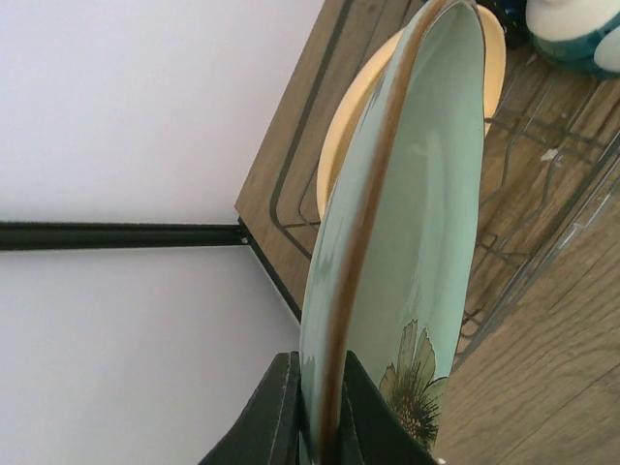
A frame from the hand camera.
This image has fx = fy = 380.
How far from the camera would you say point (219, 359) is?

In this image, the depth of point (219, 359) is roughly 51.6 cm.

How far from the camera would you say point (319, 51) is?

In this image, the depth of point (319, 51) is roughly 52.7 cm.

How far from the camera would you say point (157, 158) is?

In this image, the depth of point (157, 158) is roughly 54.6 cm.

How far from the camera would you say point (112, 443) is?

In this image, the depth of point (112, 443) is roughly 38.2 cm.

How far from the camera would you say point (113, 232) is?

In this image, the depth of point (113, 232) is roughly 56.5 cm.

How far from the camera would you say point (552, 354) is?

In this image, the depth of point (552, 354) is roughly 31.7 cm.

